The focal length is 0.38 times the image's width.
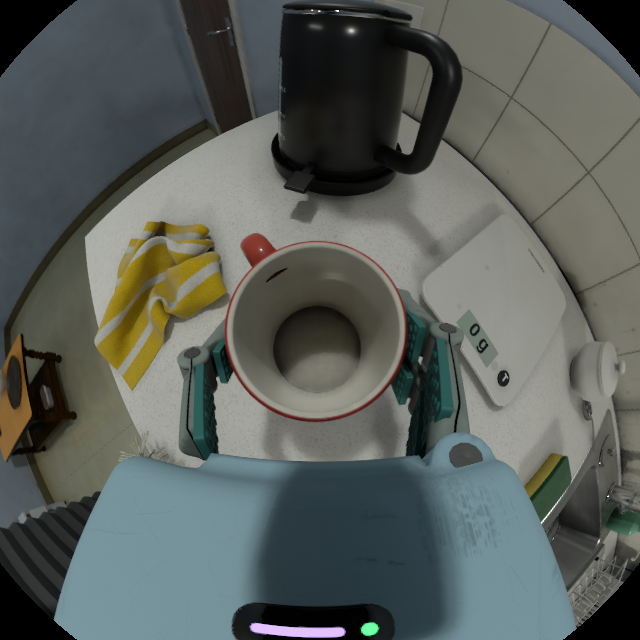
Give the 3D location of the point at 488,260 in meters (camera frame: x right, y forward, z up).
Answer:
(0.200, 0.233, 0.070)

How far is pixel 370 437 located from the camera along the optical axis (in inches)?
8.17

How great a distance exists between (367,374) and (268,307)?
2.76 inches

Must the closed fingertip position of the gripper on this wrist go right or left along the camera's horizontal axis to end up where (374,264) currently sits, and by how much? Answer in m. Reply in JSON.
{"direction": "right", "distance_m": 0.026}

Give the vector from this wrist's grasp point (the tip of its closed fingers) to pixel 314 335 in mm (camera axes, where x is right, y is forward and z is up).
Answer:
(-2, 57, -5)

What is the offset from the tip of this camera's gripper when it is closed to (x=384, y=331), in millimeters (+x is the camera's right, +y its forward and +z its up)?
(35, -7, 1)

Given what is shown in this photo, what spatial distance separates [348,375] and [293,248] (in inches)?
4.35

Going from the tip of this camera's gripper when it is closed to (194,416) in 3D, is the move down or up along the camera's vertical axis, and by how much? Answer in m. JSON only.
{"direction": "down", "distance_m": 0.022}

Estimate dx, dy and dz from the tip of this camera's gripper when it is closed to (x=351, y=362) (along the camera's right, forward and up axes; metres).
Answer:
(0.026, 0.053, -0.025)

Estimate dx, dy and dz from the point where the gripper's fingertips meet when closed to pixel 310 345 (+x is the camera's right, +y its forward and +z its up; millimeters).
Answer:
(-5, 56, -12)

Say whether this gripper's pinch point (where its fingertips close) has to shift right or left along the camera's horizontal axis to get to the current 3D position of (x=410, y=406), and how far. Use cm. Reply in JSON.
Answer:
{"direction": "right", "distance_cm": 4.5}

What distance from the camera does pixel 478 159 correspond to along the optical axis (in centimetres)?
28.4

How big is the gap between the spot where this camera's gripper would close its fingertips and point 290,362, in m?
0.062

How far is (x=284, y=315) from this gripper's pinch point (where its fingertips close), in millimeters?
58

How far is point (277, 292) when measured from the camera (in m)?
0.140

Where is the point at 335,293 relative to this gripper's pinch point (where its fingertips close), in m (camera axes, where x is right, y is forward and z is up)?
(0.012, 0.029, 0.025)

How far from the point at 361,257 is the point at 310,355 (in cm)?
9.9

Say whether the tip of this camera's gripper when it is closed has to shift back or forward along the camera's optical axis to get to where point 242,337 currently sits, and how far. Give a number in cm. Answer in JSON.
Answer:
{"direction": "back", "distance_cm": 1.8}

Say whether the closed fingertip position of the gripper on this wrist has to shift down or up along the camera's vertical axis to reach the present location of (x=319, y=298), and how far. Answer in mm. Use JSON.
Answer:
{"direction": "up", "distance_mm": 23}

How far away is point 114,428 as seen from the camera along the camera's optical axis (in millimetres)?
1002
